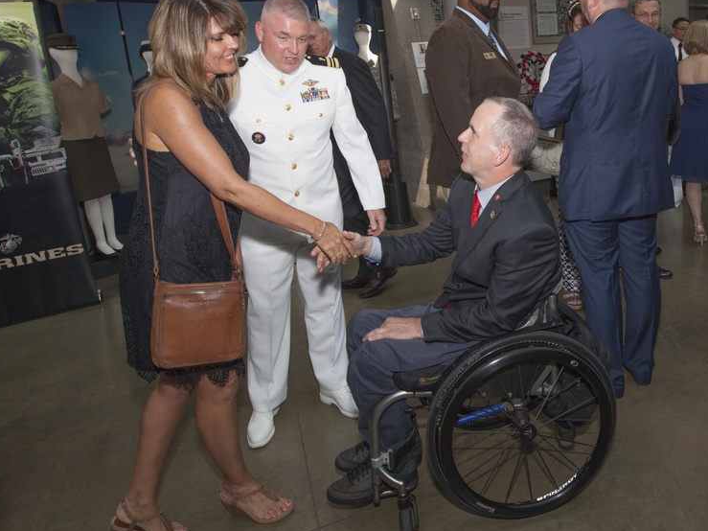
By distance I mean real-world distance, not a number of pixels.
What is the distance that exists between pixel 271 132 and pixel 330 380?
1064 mm

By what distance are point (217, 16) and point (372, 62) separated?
13.6 ft

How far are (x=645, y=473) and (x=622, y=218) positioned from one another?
90 cm

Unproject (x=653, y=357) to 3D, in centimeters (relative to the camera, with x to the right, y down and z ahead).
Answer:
(135, 41, 264)

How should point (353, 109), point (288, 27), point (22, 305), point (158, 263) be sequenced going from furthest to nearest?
point (22, 305)
point (353, 109)
point (288, 27)
point (158, 263)

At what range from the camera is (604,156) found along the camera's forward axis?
2137mm

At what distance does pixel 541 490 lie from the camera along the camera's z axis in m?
1.97

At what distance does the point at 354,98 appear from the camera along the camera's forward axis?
139 inches

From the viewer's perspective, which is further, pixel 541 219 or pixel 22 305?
pixel 22 305

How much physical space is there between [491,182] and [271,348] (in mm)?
1090

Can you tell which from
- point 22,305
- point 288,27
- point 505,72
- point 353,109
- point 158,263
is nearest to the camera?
point 158,263

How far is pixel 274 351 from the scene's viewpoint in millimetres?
2344

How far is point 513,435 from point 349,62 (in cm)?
245

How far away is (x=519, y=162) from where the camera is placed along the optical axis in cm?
173

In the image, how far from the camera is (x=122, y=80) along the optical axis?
5.75m

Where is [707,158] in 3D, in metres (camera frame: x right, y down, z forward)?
(2.48, -0.75, 4.08)

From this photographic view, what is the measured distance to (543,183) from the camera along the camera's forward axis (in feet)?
23.1

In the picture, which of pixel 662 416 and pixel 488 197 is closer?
pixel 488 197

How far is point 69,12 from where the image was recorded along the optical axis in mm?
5341

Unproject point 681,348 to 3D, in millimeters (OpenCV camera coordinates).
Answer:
(1524, 384, 2729)

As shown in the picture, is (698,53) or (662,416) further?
(698,53)

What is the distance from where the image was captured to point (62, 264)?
401cm

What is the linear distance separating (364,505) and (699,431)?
48.9 inches
